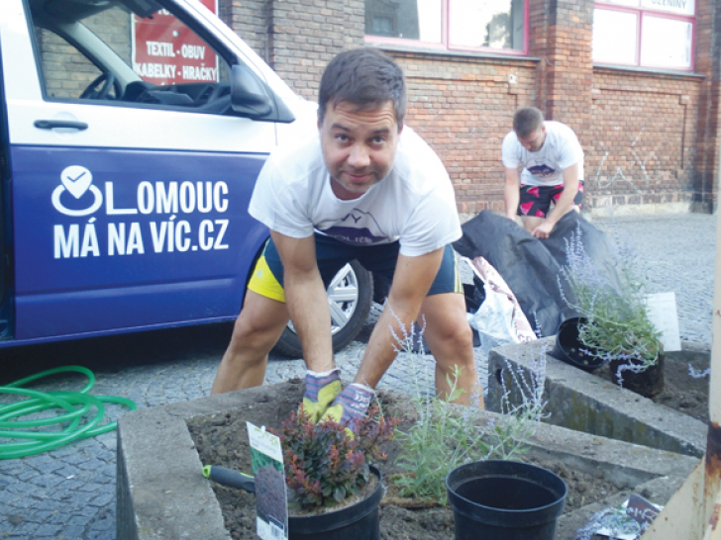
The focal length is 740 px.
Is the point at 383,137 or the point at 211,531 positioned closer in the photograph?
the point at 211,531

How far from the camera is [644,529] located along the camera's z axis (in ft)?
5.53

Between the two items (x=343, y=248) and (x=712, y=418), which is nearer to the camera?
(x=712, y=418)

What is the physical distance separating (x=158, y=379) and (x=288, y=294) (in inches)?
70.6

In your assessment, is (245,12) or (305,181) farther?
(245,12)

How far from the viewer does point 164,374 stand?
13.8 feet

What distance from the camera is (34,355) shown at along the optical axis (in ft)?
15.1

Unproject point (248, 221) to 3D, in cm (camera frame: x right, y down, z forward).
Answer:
(-61, -27, 406)

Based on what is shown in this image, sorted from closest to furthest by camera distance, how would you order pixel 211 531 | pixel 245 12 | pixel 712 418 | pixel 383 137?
pixel 712 418 < pixel 211 531 < pixel 383 137 < pixel 245 12

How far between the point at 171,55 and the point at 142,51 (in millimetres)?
331

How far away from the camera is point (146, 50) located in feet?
26.8

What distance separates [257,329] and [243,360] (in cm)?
17

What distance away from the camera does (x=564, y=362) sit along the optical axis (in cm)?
307

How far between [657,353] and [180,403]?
1.76 meters

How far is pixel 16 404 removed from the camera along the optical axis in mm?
3521

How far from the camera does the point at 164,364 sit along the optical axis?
4418 mm

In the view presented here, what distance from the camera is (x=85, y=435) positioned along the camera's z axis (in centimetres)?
326

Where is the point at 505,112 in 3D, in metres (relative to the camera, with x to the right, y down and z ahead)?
(2.19, -2.38, 11.13)

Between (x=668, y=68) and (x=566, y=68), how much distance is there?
10.8 feet

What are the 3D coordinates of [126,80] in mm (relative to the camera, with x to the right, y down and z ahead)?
(-1342, -1088, 4337)

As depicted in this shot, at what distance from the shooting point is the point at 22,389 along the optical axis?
3.61 m

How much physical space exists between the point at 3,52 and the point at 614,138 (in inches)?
434

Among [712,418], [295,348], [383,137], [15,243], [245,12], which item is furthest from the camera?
[245,12]
